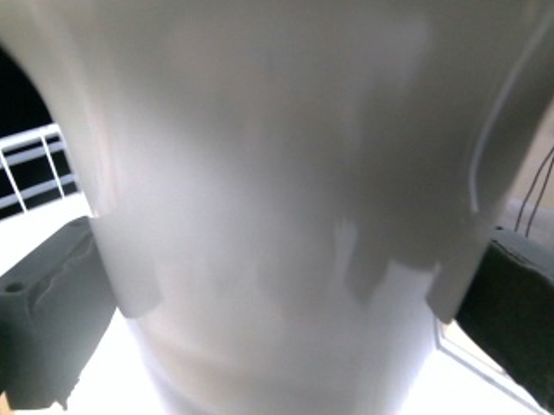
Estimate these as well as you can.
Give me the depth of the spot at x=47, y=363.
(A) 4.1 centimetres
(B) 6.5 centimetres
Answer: (B)
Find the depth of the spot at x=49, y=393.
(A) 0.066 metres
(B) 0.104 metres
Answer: (A)
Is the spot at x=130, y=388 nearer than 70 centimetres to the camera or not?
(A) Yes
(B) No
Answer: (A)
